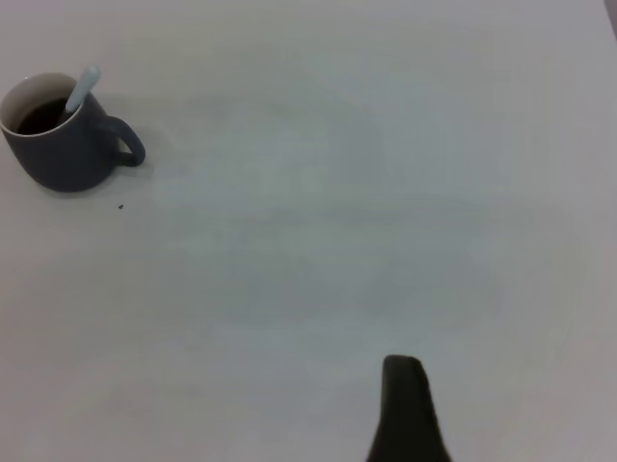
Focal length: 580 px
In terms of distance to the camera, between the surface at (x=469, y=210) and the surface at (x=335, y=48) the larger belongs to the surface at (x=335, y=48).
Of the surface at (x=479, y=422) and the cup at (x=63, y=145), the camera is farther from the cup at (x=63, y=145).
The depth of the surface at (x=444, y=188) exceeds that of the surface at (x=92, y=442) by 10.7 centimetres.
